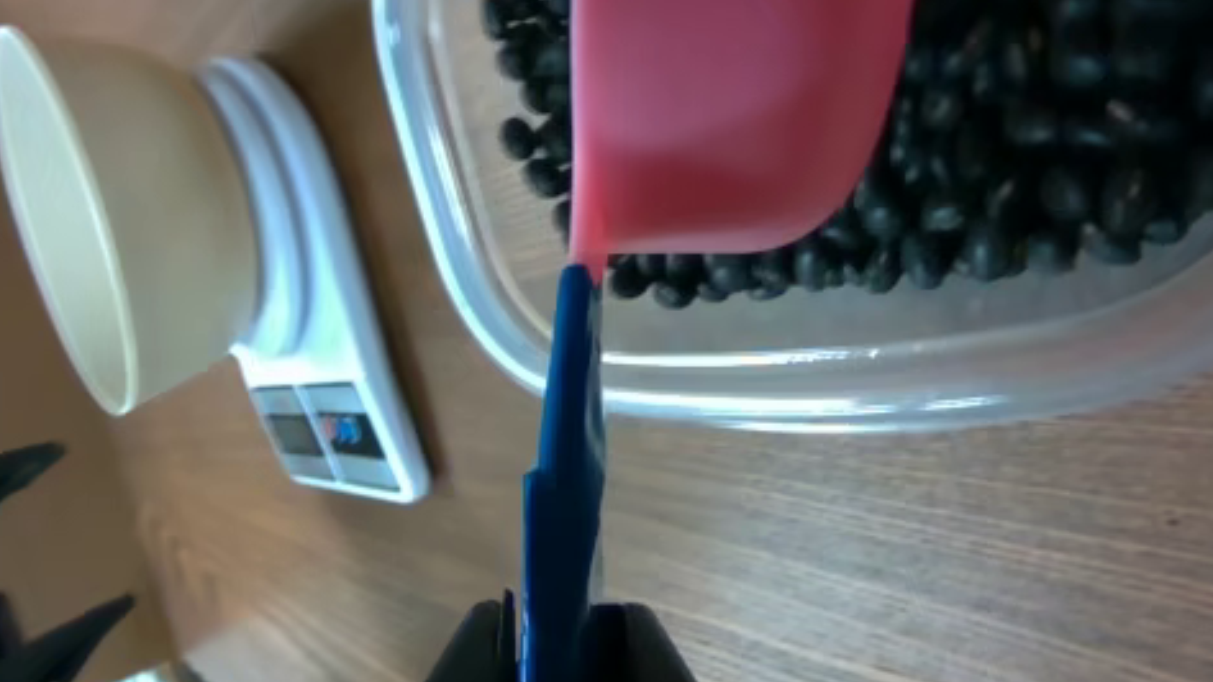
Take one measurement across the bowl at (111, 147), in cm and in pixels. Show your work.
Actual size ≈ 13.7 cm
Opposite edges: (69, 42), (194, 374)
Size in the image = √((194 - 69)² + (374 - 42)²) = 355 px
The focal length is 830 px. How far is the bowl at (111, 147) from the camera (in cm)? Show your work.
Depth = focal length · actual size / size in the image = 830 · 13.7 / 355 = 32.0 cm
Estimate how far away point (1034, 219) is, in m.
0.120
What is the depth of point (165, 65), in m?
0.343
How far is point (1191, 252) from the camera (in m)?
0.105
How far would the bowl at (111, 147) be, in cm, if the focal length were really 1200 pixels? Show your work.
Depth = focal length · actual size / size in the image = 1200 · 13.7 / 355 = 46.3 cm
